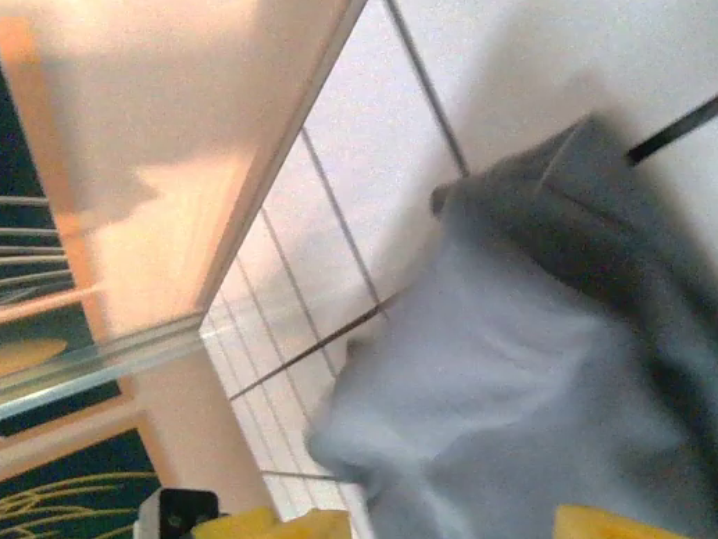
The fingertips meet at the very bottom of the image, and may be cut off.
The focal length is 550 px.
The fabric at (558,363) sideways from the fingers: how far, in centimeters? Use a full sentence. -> The lateral offset of the fabric at (558,363) from the gripper fingertips is 3.3 centimeters to the right.
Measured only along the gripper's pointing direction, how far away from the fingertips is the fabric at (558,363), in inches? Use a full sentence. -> The remaining forward travel before the fingers are even with the fabric at (558,363) is 2.9 inches.
